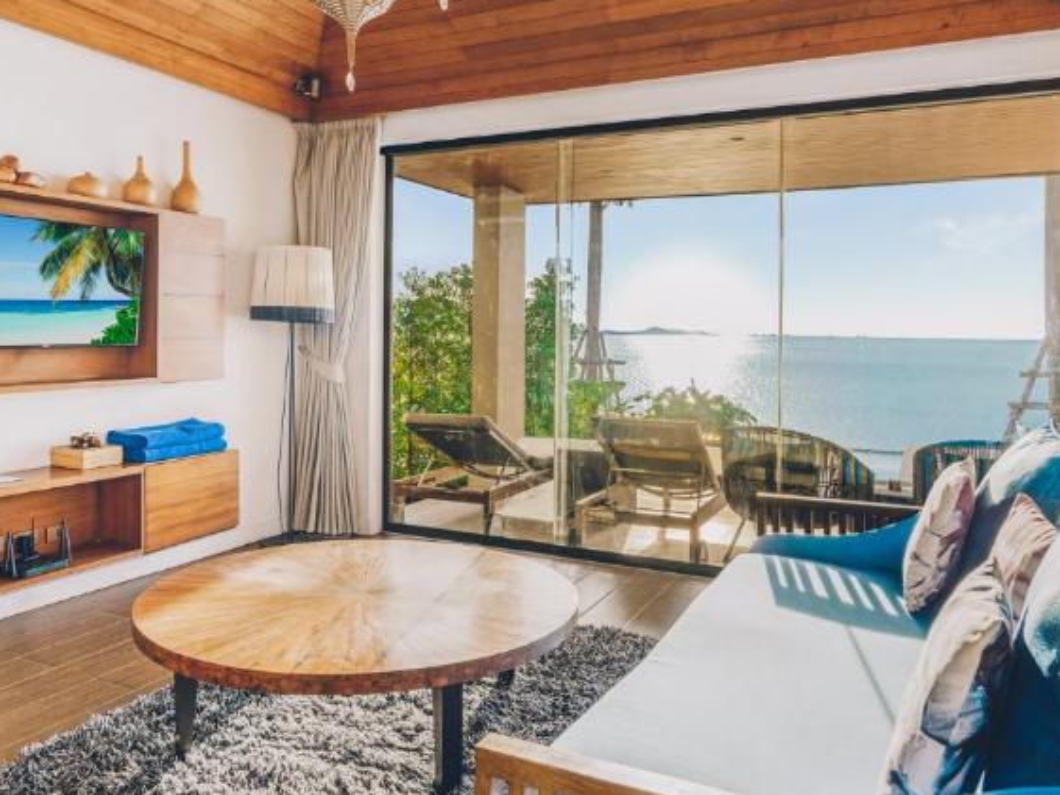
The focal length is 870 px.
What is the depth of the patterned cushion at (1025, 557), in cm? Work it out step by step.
Endpoints: (1051, 520), (1009, 618)
Physical size ≈ 23.2 cm
Size in pixels = √((1051 − 1009)² + (618 − 520)²) = 107 px
Depth = focal length × physical size ÷ size in pixels = 870 × 23.2 ÷ 107 = 188.6 cm
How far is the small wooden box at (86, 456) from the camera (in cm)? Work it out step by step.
Endpoints: (49, 459), (122, 457)
Physical size ≈ 31.6 cm
Size in pixels = √((122 − 49)² + (459 − 457)²) = 73 px
Depth = focal length × physical size ÷ size in pixels = 870 × 31.6 ÷ 73 = 376.6 cm
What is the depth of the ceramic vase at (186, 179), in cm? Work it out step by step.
Endpoints: (190, 141), (175, 211)
Physical size ≈ 35.9 cm
Size in pixels = √((190 − 175)² + (211 − 141)²) = 72 px
Depth = focal length × physical size ÷ size in pixels = 870 × 35.9 ÷ 72 = 433.8 cm
